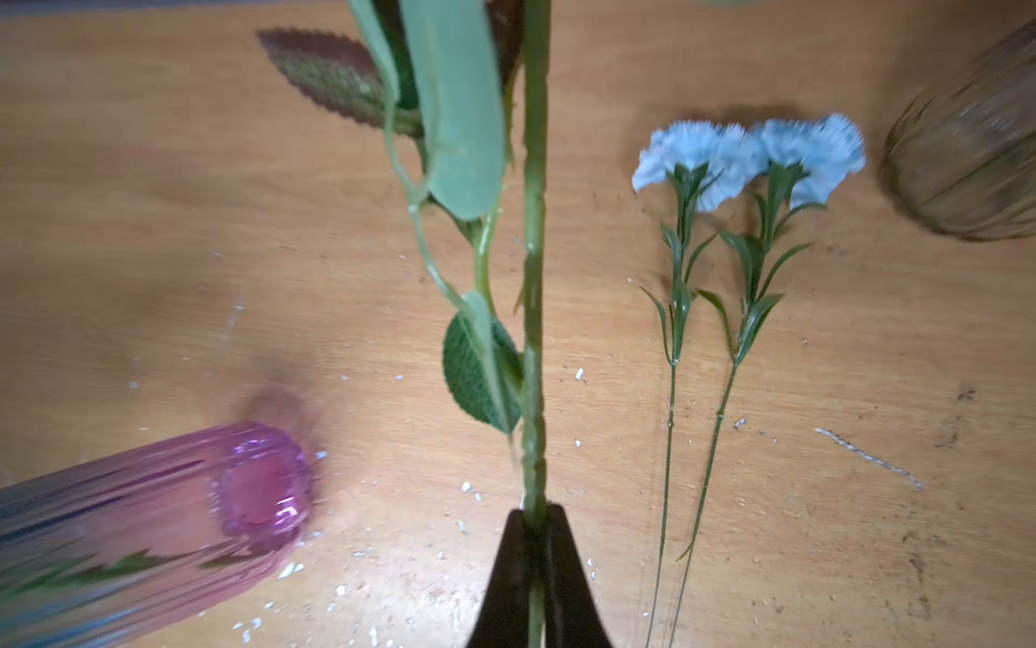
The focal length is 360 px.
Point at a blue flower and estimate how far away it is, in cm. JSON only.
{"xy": [692, 142], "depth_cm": 22.7}
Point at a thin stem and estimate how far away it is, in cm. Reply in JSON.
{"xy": [670, 363], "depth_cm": 24.6}
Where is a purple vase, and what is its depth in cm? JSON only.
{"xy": [145, 534], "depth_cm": 19.3}
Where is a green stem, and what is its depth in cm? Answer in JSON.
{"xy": [688, 552], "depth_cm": 23.6}
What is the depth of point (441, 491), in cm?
26.5
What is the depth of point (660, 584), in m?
0.236
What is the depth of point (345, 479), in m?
0.276
